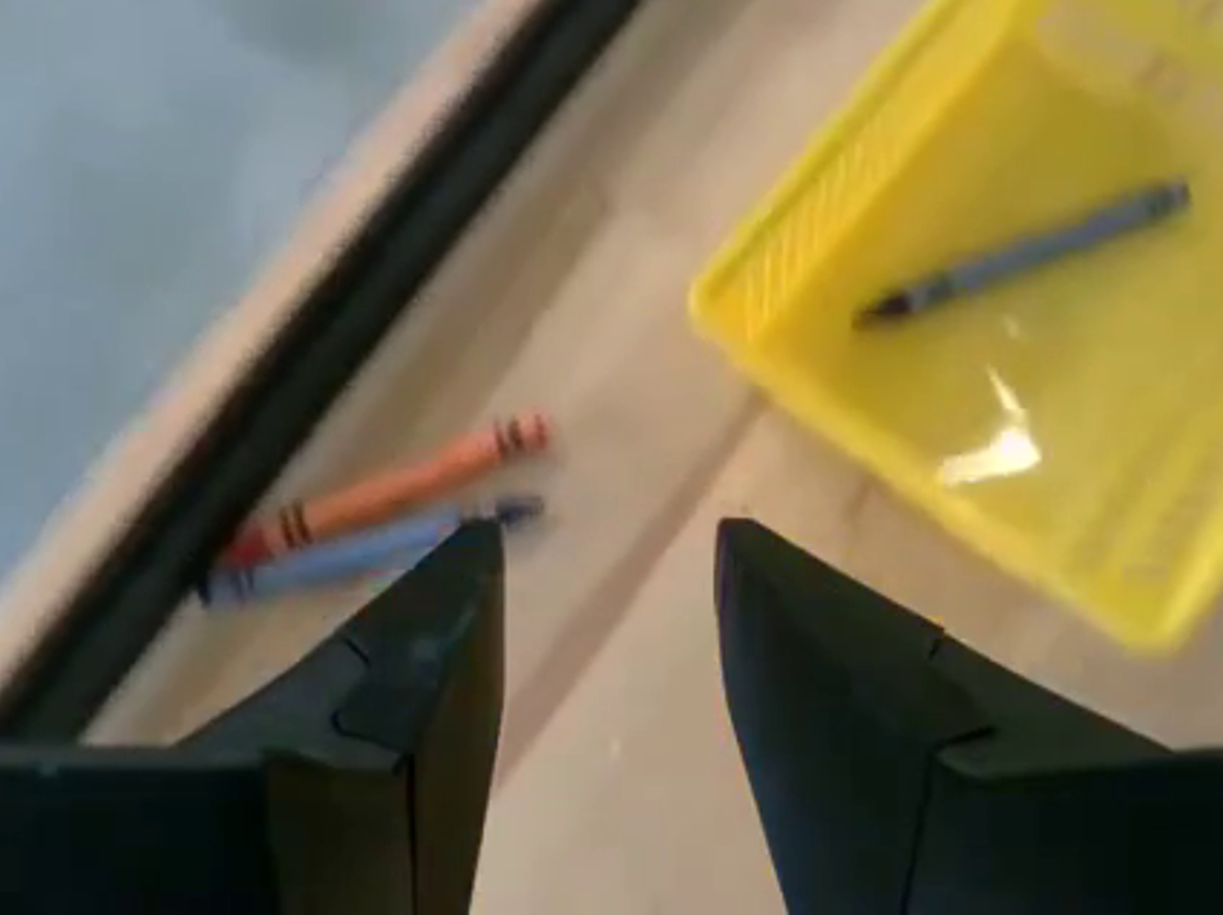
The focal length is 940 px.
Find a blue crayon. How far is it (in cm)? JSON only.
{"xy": [361, 556], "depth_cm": 24.6}
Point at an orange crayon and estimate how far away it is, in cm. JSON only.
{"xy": [392, 490], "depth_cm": 24.8}
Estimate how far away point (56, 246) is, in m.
1.039
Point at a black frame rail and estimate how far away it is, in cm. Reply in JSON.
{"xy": [387, 254], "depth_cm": 25.1}
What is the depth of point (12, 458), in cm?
98.6
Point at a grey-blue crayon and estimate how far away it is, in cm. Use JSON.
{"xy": [1037, 254], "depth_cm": 23.9}
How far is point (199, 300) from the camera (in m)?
0.999
